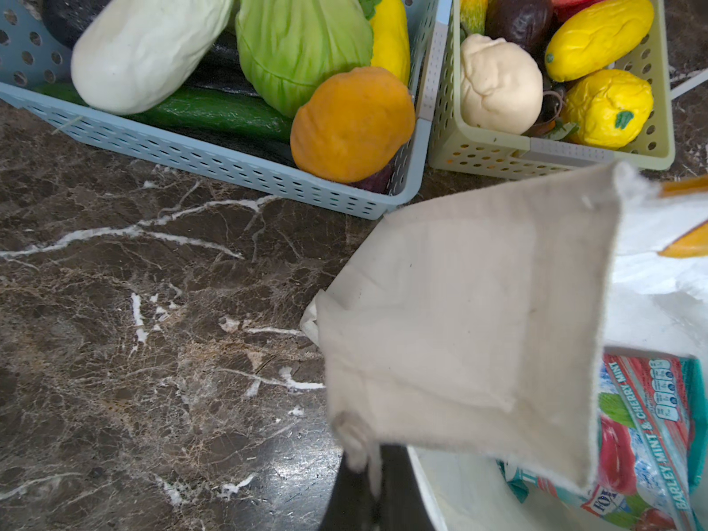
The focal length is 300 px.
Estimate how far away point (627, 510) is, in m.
0.205
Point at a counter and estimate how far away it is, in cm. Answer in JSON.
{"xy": [135, 299], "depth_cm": 25.1}
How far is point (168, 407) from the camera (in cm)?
24.6
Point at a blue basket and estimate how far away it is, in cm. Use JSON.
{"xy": [208, 156], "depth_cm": 20.8}
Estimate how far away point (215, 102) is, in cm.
22.9
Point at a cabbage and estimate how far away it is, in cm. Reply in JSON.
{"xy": [301, 50], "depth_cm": 18.8}
